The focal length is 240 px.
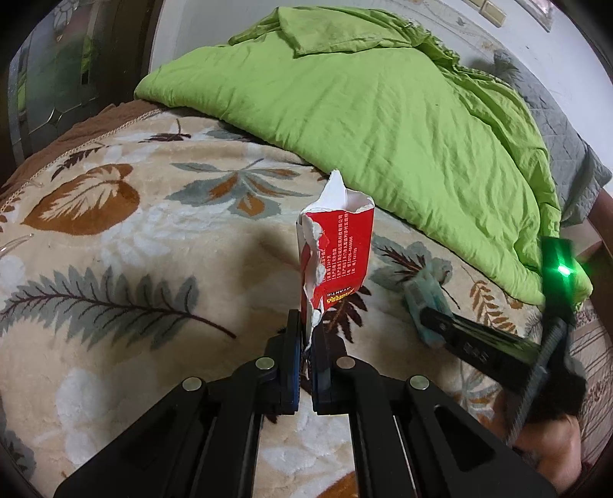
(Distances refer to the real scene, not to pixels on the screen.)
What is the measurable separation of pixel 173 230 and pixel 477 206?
0.498 meters

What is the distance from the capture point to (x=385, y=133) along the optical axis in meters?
0.325

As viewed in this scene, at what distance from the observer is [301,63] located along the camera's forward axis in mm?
305

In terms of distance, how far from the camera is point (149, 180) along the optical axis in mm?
212

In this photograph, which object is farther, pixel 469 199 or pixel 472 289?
pixel 469 199

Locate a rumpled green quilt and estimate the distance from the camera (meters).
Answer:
(375, 115), 0.321 meters

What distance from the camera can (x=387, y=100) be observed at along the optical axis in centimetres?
32.0

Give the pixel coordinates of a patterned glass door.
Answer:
(49, 76)

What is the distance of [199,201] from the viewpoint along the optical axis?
0.223 meters

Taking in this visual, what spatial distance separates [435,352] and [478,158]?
0.415m

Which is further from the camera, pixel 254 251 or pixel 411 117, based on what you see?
pixel 411 117

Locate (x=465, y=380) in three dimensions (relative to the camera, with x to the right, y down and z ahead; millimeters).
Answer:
(181, 142, 192)

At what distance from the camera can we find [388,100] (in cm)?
32.0

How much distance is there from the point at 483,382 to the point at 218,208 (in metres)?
0.372

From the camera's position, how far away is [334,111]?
12.51 inches

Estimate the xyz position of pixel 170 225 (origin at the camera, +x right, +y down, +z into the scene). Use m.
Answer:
(-0.124, -0.027, 0.190)

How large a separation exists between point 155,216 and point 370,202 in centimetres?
19.3

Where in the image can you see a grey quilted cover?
(555, 123)

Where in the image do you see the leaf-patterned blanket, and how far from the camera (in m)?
[126,245], 0.163 m

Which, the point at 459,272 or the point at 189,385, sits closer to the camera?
the point at 189,385

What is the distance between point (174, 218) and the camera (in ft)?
0.645
